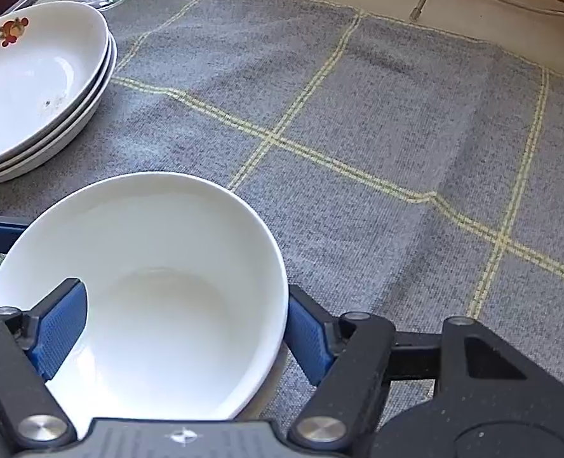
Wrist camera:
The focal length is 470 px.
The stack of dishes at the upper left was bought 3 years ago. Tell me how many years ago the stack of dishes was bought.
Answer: The stack of dishes was bought 3 years ago.
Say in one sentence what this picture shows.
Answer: A gripper is at a white bowl on a grey cloth with yellow lines, near a stack of white dishes.
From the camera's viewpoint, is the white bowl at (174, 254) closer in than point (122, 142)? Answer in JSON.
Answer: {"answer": true}
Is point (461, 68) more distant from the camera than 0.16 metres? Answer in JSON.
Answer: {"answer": true}
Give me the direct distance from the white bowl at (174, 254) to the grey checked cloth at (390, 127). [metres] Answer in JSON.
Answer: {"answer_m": 0.179}
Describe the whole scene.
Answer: A black gripper with blue pads is positioned around a white bowl at the lower left. A stack of white dishes, the top one with a small red and yellow decoration, sits at the upper left. Both rest on a grey cloth with yellow lines crossing it.
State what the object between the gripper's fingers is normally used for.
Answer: Holding or serving food
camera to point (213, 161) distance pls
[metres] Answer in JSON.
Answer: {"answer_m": 0.282}
